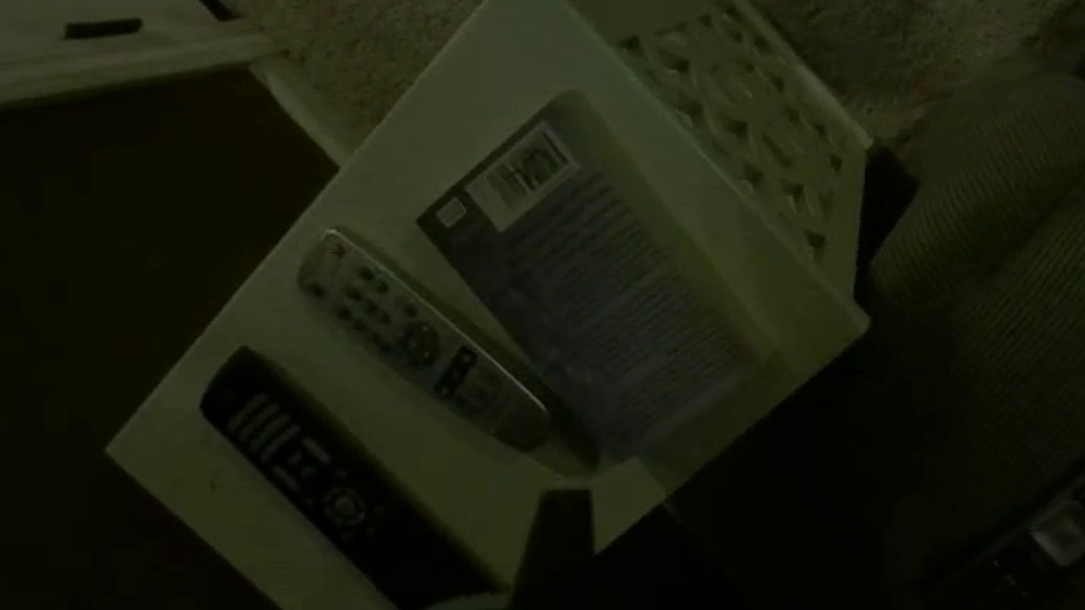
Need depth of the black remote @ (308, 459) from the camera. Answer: 0.625 meters
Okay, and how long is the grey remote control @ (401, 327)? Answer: 0.163 meters
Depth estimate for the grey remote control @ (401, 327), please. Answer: 0.590 meters
